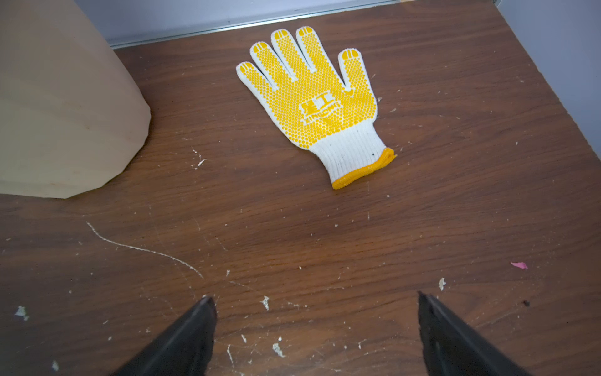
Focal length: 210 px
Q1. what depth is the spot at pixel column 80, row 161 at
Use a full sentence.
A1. The distance between the camera and the spot at pixel column 80, row 161 comes out to 19.2 cm.

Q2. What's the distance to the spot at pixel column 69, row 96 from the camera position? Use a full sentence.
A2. From the viewpoint of this photo, the spot at pixel column 69, row 96 is 16.2 cm away.

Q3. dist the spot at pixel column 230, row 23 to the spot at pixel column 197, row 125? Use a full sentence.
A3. The direct distance between the spot at pixel column 230, row 23 and the spot at pixel column 197, row 125 works out to 17.8 cm.

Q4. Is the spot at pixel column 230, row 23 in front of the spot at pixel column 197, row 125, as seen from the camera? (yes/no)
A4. no

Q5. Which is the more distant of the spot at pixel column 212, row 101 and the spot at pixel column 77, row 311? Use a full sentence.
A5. As for the spot at pixel column 212, row 101 and the spot at pixel column 77, row 311, the farther away is the spot at pixel column 212, row 101.

